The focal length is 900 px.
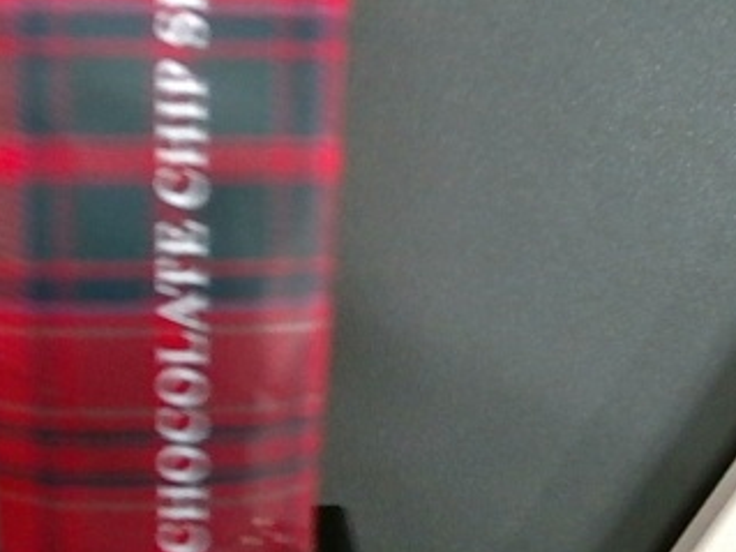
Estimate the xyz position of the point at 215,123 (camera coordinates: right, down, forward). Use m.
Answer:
(-0.015, -0.015, 0.085)

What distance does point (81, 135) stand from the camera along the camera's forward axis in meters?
0.08

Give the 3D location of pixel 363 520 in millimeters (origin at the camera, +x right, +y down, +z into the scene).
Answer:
(-2, 54, 200)

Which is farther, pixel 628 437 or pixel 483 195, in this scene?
pixel 628 437

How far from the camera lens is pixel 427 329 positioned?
0.19 meters

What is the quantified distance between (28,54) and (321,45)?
28mm

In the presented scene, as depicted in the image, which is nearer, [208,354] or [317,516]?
[208,354]

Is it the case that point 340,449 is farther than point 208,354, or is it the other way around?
point 340,449

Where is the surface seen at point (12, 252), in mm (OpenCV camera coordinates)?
(-35, -2, 84)

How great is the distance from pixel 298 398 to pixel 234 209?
0.074 feet

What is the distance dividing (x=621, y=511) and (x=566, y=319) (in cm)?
5.0

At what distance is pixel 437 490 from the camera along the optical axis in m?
0.20

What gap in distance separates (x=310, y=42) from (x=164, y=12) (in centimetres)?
1.5

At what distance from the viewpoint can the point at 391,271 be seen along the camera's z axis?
0.19 meters

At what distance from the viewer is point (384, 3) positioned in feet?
0.57

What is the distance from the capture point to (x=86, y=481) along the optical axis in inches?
3.60

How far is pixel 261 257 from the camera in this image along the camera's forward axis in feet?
0.29

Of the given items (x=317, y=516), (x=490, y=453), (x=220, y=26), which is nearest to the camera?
(x=220, y=26)

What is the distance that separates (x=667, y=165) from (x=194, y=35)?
13.8 centimetres

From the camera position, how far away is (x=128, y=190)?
8.4 centimetres

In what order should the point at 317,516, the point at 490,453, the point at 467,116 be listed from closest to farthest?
the point at 317,516 < the point at 467,116 < the point at 490,453

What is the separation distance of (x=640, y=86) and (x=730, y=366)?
0.07 meters

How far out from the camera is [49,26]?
8.0cm
